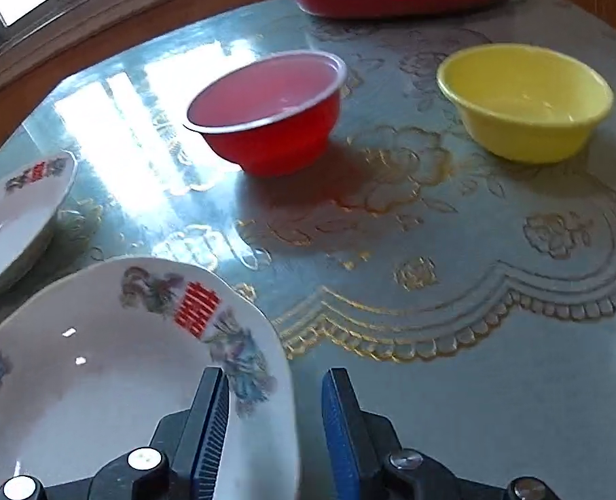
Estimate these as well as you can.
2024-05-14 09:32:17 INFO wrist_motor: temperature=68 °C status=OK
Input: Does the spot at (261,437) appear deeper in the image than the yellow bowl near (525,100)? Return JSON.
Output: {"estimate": false}
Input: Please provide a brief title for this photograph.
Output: Gripper above a dining table
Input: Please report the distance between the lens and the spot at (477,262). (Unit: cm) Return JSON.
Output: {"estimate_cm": 19.8}
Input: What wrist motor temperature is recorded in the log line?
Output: The recorded wrist motor temperature is 68 °C.
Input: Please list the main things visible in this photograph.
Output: The photograph shows a red bowl, a yellow bowl, white dishes with floral decoration, a patterned tablecloth, part of another red object and the two fingers of a gripper.
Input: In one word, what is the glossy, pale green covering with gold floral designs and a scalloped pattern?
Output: Tablecloth
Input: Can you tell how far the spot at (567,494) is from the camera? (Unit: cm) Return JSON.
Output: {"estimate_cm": 11.4}
